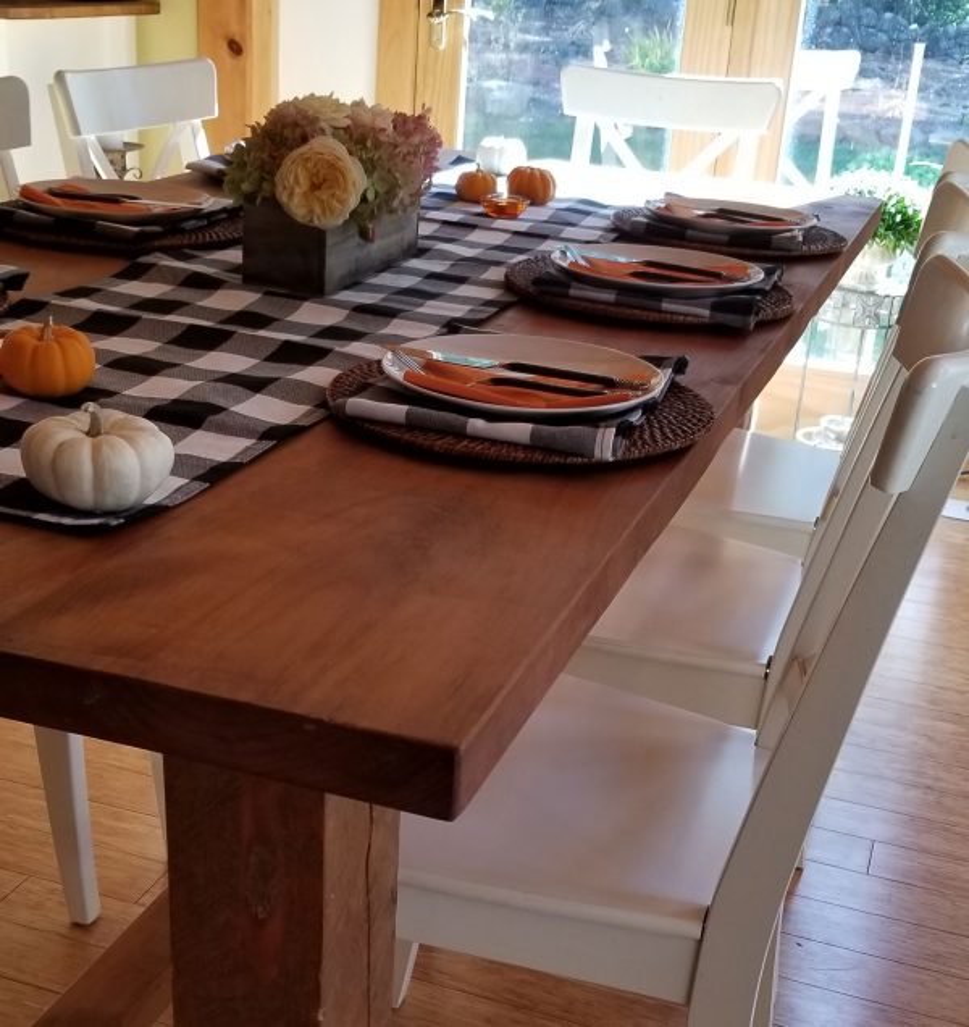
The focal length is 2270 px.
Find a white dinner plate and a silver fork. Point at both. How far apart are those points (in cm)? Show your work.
White dinner plate: at (533, 356), depth ≈ 221.7 cm
Silver fork: at (512, 378), depth ≈ 210.3 cm
Offset in the image plane ≈ 3.6 cm
Depth offset = 221.7 - 210.3 = 11.4 cm
Total distance = sqrt(offset in the image plane^2 + depth offset^2) = sqrt(3.6^2 + 11.4^2) = 12.0 cm
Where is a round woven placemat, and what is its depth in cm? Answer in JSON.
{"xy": [640, 438], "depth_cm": 202.7}
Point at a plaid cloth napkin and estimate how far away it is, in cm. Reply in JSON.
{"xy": [498, 428], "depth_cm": 198.0}
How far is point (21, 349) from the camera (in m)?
1.999
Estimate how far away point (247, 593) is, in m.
1.685
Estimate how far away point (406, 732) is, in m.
1.532
